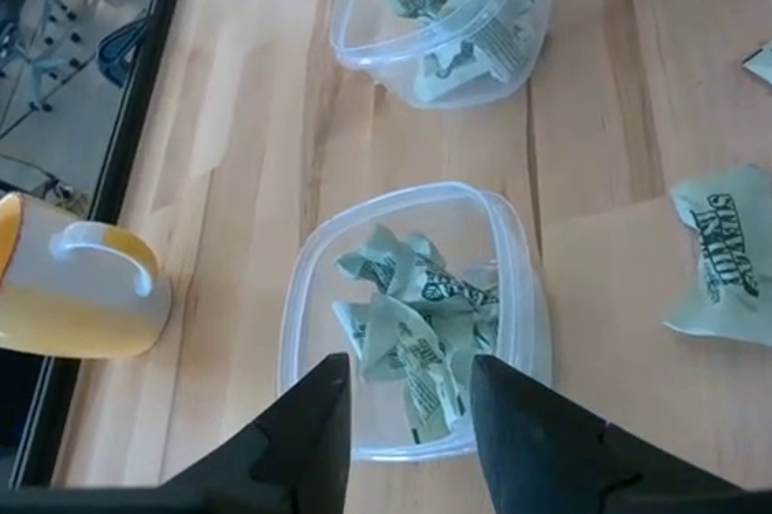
right of the claw: the orange mug at (45, 296)? Return a boolean.
false

Compute the depth of the orange mug at (45, 296) in camera coordinates.
Approximately 281 millimeters.

